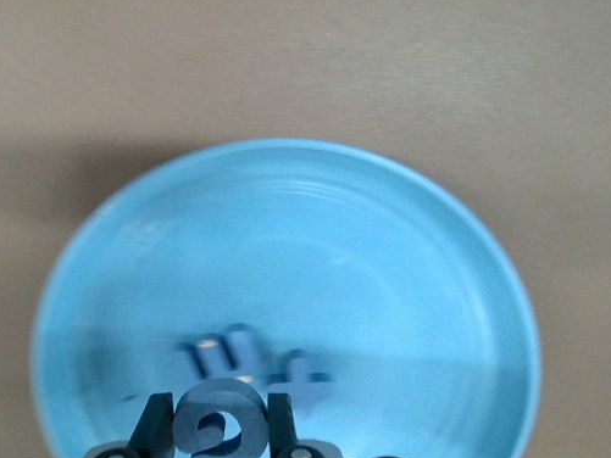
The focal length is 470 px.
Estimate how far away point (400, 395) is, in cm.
20.4
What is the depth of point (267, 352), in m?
0.20
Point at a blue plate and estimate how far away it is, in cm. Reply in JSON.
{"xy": [357, 268], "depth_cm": 19.3}
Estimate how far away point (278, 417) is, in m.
0.14
